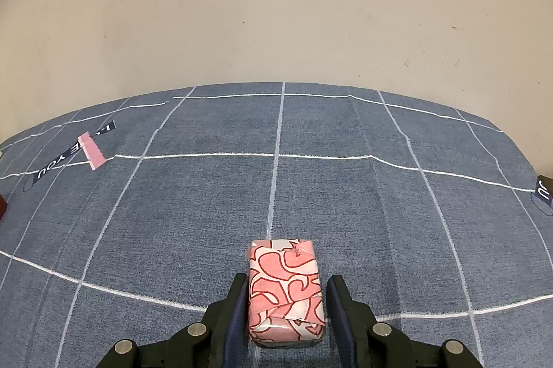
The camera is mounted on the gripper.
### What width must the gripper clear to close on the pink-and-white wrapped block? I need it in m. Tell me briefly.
About 0.031 m across.

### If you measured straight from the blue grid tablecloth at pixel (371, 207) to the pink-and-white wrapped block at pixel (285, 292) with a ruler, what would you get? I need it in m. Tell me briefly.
Around 0.091 m, point to point.

